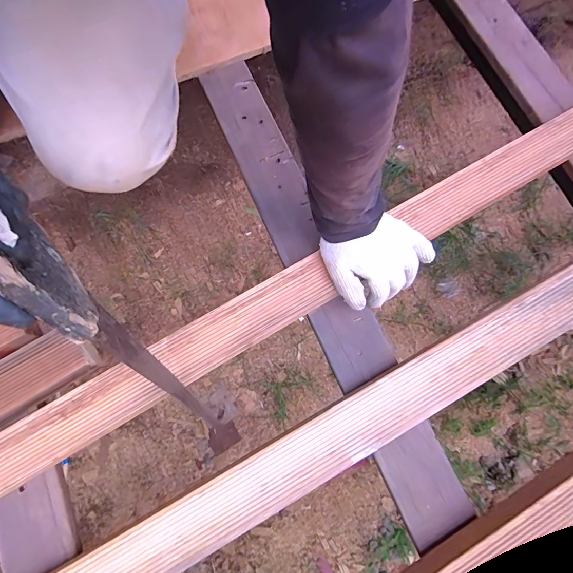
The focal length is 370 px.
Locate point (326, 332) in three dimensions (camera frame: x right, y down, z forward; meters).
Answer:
(0.058, 0.067, 0.535)

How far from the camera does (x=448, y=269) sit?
140.3 cm

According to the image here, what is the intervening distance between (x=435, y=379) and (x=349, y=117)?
0.36 m

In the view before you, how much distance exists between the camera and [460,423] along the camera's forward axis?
1.25 metres

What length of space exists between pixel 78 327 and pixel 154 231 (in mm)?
1231

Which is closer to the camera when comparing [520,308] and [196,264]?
[520,308]

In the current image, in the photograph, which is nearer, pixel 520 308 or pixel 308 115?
pixel 308 115

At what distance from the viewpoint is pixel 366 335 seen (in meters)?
0.53

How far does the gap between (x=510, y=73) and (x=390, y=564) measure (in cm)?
137.6

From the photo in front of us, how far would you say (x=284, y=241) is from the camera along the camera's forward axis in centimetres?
57.1

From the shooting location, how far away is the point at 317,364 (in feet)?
4.28

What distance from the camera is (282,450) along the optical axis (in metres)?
0.46

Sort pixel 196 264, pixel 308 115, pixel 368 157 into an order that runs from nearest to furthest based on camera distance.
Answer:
pixel 308 115 < pixel 368 157 < pixel 196 264

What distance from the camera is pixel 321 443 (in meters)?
0.46

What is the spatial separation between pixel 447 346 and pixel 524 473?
3.589 feet

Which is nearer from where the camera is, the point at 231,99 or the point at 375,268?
the point at 375,268

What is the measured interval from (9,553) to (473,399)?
127.5 cm

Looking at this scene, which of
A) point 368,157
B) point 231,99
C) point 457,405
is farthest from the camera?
point 457,405

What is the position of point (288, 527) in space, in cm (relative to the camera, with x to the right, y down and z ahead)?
(0.6, 77.8, 118.0)

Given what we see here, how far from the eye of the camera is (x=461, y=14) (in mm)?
699

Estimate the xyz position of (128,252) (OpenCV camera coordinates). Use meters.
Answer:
(-0.619, -0.134, 1.429)

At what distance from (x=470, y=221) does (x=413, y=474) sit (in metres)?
1.23

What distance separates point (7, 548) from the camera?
0.47m
